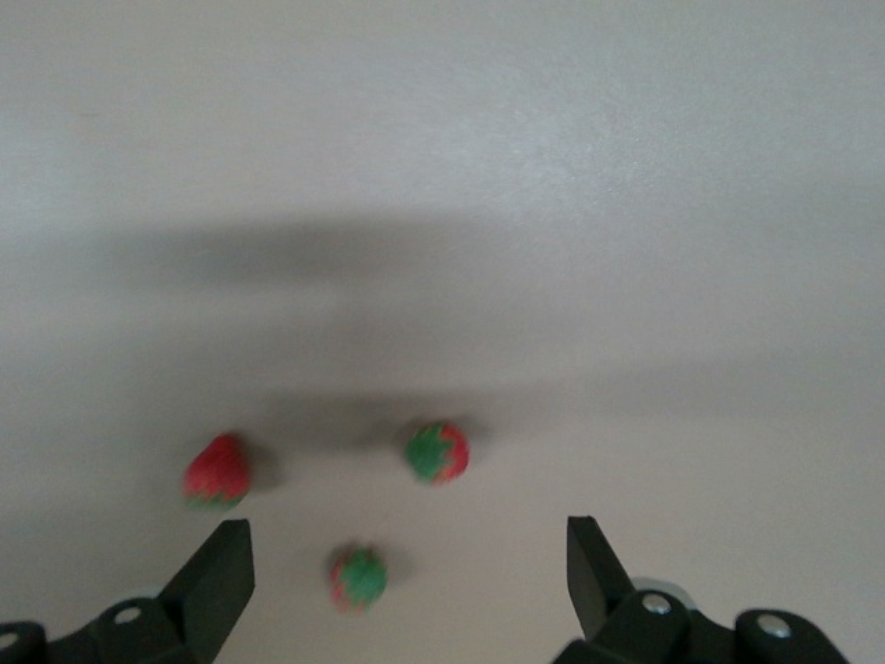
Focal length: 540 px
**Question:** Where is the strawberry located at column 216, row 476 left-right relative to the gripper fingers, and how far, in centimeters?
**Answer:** left 9.8

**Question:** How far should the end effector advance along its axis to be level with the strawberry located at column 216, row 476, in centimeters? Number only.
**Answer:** 9.0

